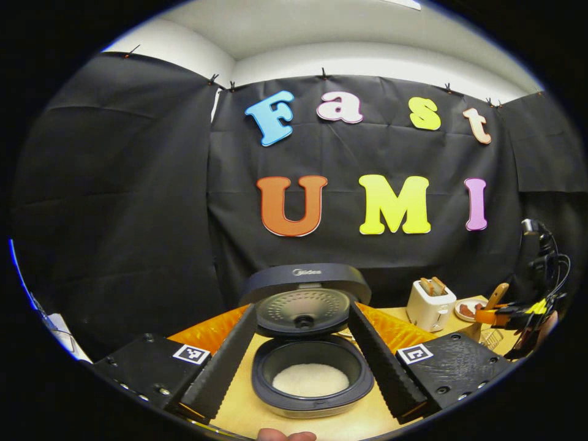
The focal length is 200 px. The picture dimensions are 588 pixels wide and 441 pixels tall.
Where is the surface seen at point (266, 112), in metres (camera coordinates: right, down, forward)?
(-0.146, -0.595, 0.812)

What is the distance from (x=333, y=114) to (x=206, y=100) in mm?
653

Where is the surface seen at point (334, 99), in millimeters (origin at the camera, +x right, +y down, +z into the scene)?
(182, -660, 755)

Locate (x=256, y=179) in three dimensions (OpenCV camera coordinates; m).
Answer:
(-0.168, -0.210, 0.849)

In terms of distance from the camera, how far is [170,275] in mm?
685

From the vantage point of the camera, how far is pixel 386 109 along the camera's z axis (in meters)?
0.703

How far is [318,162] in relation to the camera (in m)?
0.799

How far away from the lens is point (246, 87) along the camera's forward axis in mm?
814

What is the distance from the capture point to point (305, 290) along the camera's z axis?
26.0cm

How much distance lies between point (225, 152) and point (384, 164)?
0.733 meters

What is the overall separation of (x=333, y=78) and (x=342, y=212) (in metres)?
0.800

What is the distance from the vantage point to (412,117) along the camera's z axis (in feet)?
2.201

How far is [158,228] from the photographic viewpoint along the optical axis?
65.5 cm

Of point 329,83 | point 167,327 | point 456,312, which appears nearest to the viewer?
point 456,312

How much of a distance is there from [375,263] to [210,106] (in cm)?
118.3

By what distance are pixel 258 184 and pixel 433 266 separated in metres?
0.902

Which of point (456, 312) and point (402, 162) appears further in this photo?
point (402, 162)

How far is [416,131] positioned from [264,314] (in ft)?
3.178

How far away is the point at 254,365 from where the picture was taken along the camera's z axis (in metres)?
0.261

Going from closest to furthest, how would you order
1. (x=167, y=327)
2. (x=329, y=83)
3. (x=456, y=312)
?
(x=456, y=312) → (x=167, y=327) → (x=329, y=83)

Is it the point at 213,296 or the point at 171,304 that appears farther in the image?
the point at 213,296

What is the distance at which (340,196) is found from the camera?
79.1cm

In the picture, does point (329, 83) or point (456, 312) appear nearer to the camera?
point (456, 312)
